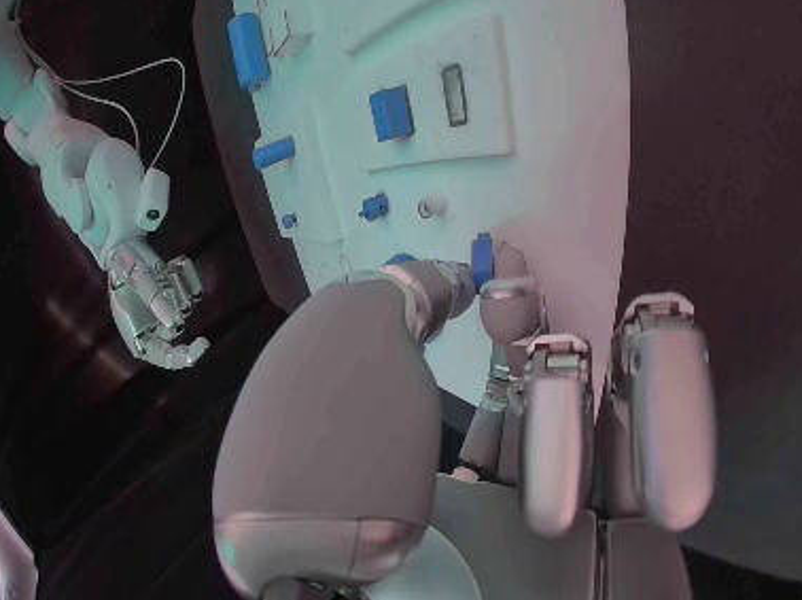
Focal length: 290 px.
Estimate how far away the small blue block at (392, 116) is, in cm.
12.7
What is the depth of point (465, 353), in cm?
23.0
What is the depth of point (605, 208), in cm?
11.2
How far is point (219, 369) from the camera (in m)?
1.016
